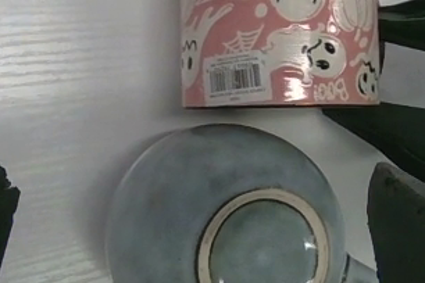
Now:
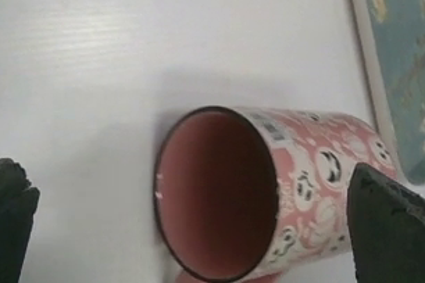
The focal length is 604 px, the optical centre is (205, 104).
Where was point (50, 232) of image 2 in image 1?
hidden
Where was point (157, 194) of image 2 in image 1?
hidden
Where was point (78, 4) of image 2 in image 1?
out of view
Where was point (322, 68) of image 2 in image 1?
out of view
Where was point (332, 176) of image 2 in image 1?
out of view
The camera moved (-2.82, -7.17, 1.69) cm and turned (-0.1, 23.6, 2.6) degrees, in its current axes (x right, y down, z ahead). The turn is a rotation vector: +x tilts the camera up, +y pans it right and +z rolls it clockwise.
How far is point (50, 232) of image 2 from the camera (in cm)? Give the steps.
In image 1: hidden, so can't triangulate
Estimated depth ≈ 28.4 cm
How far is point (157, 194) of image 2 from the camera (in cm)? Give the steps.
In image 1: hidden, so can't triangulate
Estimated depth ≈ 32.4 cm
